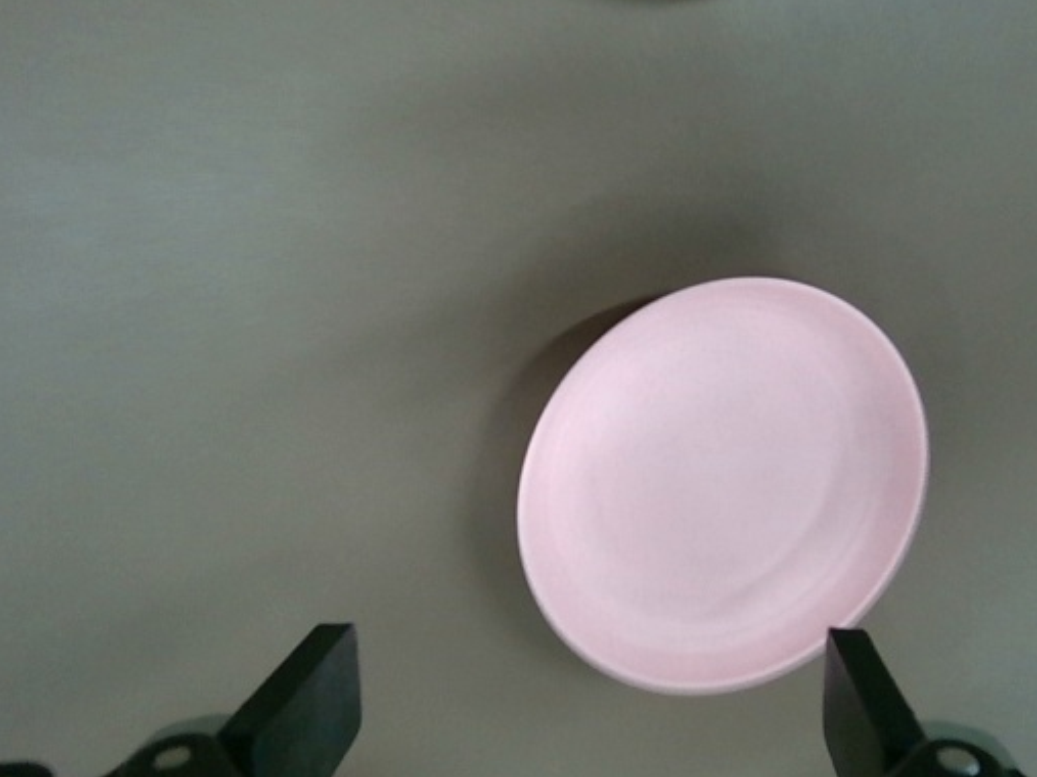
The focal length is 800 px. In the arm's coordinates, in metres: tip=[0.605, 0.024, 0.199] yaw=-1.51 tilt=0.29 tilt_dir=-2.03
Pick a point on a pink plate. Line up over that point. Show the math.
Pink plate: at (723, 481)
Where the gripper would land: (503, 416)
Error right in the image ~ 0.104 m
Error up in the image ~ -0.041 m
Image right, in the arm's axes = (cos(yaw), sin(yaw)) = (cos(-1.51), sin(-1.51)) = (0.061, -0.998)
Image up, in the arm's axes = (-sin(yaw), cos(yaw)) = (0.998, 0.061)
Move = error right * image right + error up * image up = 0.104 * (0.061, -0.998) + (-0.041) * (0.998, 0.061) = (-0.035, -0.106) m
Goal = tip + move = (0.605, 0.024) + (-0.035, -0.106) = (0.570, -0.082) m
Distance to move = sqrt((-0.035)**2 + (-0.106)**2) = 0.112 m
Lined up before the move (within 0.02 m)? 0.112 >= 0.02, so no
